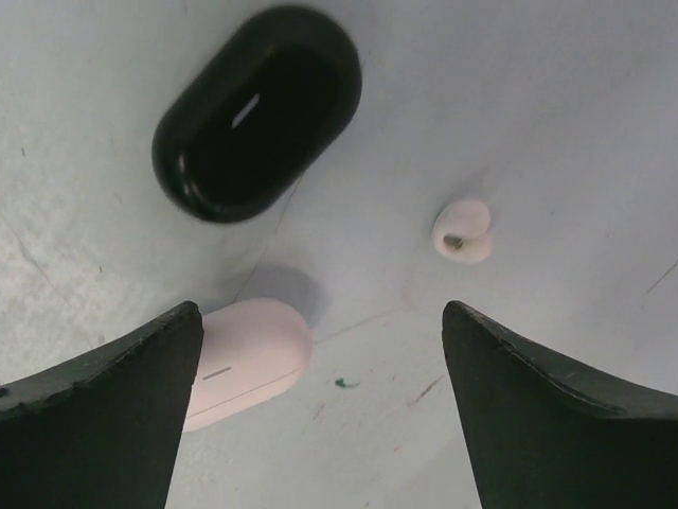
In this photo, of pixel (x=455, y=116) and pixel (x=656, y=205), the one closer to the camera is pixel (x=455, y=116).
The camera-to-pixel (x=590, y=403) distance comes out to 69 mm.
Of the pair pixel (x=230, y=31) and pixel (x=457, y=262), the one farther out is pixel (x=457, y=262).
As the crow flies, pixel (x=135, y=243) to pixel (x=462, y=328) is 105 mm.
